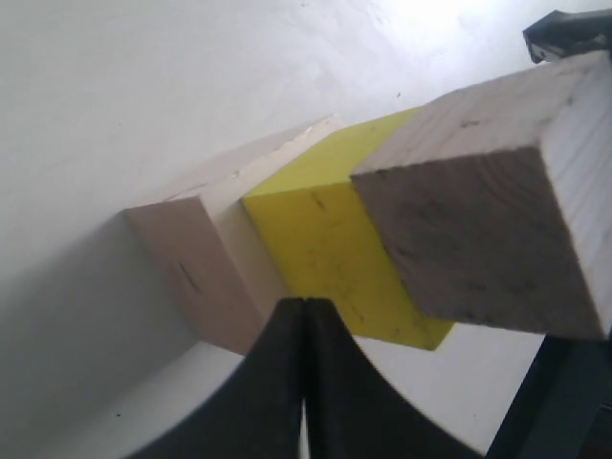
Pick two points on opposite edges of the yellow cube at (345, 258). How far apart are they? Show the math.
Real span: about 7.8 cm
Endpoints: (324, 139), (360, 335)
Apparent span = sqrt((360 - 324)^2 + (335 - 139)^2) = 199 px
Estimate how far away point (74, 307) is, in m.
0.211
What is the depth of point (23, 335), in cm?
19.8
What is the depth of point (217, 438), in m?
0.062
